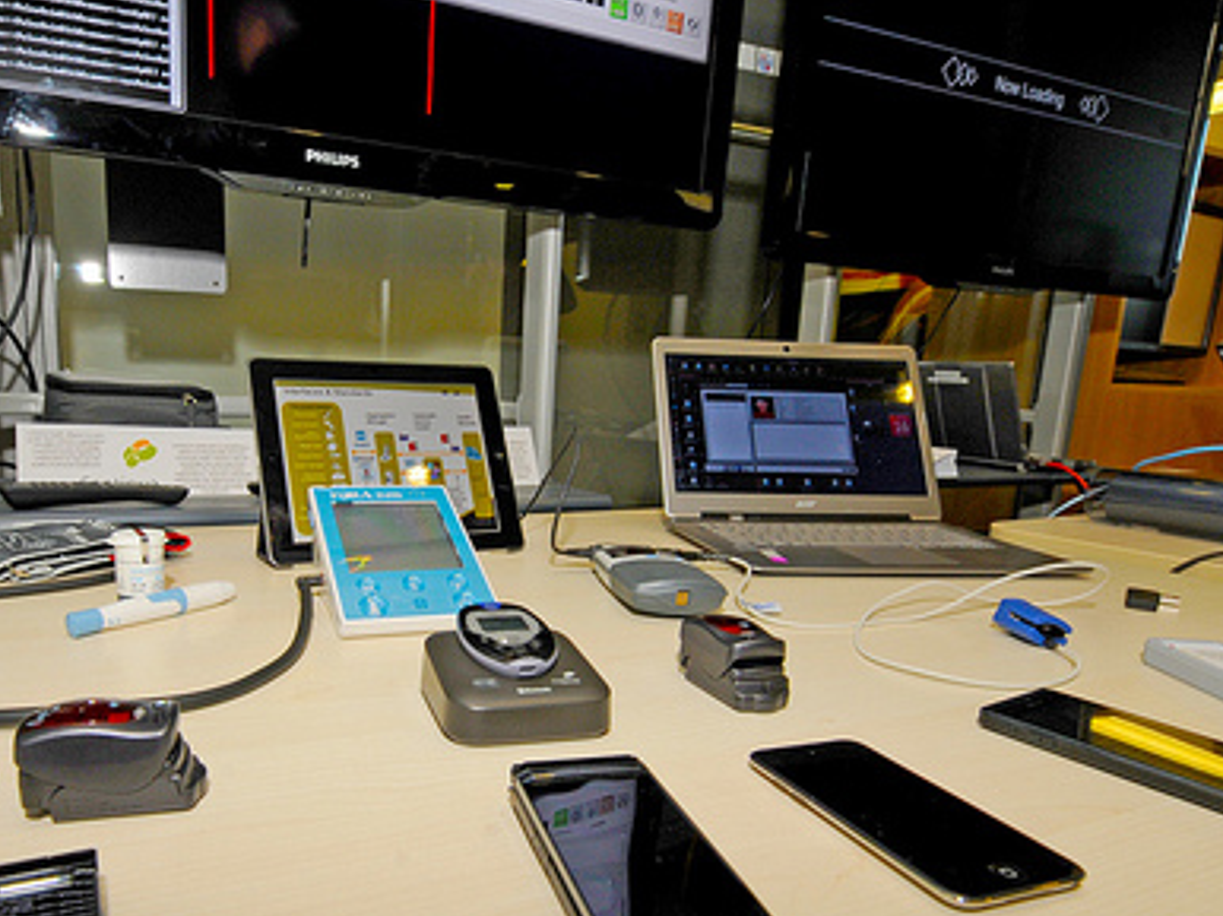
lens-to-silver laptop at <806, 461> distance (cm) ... 89
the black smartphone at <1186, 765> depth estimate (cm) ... 46
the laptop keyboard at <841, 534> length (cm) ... 25
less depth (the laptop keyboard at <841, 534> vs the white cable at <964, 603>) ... white cable
